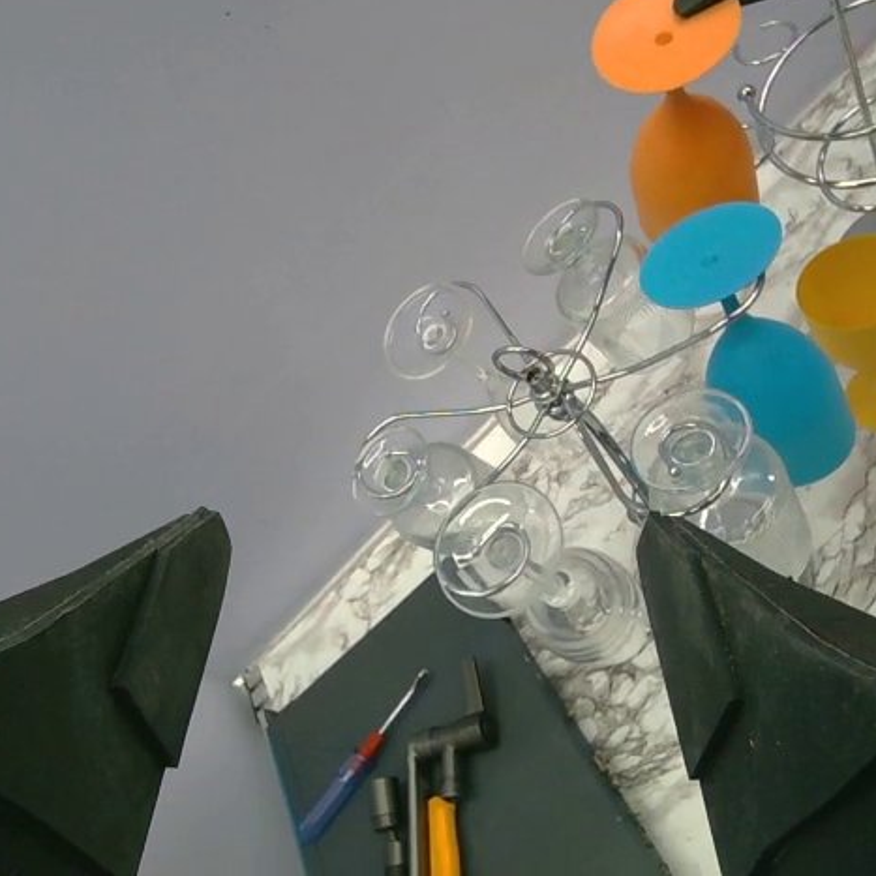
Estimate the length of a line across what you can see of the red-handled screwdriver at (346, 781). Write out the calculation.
Physical span ≈ 19.7 cm
Endpoints: (302, 842), (427, 671)
Span in the image = √((427 − 302)² + (842 − 671)²) = 212 px
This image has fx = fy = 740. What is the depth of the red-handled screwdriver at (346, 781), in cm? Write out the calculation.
Distance from the camera = focal length × physical span / span in the image = 740 × 19.7 / 212 = 68.8 cm
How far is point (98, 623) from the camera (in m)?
0.096
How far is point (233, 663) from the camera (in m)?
0.928
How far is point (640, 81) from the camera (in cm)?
37.7
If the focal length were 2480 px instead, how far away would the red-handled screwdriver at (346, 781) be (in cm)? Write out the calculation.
Distance from the camera = focal length × physical span / span in the image = 2480 × 19.7 / 212 = 230.5 cm
